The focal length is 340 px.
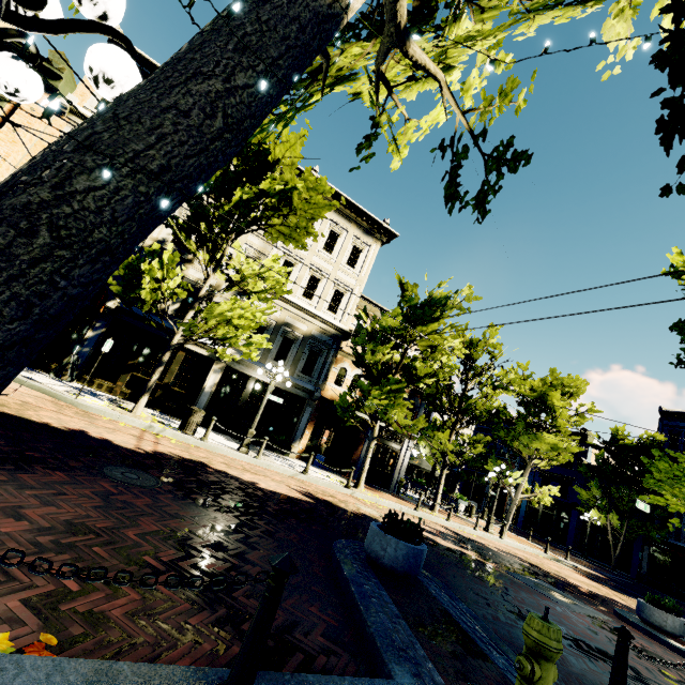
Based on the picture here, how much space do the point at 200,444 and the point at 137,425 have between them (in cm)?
198

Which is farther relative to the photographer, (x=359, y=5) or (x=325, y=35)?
(x=359, y=5)

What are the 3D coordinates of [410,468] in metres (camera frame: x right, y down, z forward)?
(9.02, 16.68, 45.44)

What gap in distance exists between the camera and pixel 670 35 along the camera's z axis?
114 inches

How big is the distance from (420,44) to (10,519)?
6587 mm

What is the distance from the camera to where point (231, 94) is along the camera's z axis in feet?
4.12

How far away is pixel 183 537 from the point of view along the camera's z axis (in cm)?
438

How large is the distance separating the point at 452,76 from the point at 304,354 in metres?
14.8

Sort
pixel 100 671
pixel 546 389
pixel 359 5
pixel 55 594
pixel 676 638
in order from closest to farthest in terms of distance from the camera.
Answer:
pixel 359 5
pixel 100 671
pixel 55 594
pixel 676 638
pixel 546 389

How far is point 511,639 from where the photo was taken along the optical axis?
5.23 m

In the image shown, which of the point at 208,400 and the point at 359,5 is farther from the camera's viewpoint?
the point at 208,400

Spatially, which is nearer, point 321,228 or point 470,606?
point 470,606

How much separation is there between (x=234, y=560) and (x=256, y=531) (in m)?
1.34

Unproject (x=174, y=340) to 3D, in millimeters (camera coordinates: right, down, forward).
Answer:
(-5991, -57, 12250)

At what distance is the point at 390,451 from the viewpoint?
20.6 m

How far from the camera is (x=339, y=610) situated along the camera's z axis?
4.07 metres

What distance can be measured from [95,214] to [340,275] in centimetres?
1871

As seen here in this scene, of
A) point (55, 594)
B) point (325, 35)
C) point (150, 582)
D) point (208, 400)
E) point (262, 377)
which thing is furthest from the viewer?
point (262, 377)

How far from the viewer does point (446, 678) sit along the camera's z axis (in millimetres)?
3311

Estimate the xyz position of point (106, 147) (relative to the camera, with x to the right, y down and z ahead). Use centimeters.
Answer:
(-71, -59, 103)

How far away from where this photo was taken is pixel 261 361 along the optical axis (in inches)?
666

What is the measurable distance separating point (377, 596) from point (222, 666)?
255 centimetres

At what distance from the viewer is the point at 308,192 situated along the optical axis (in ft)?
37.5
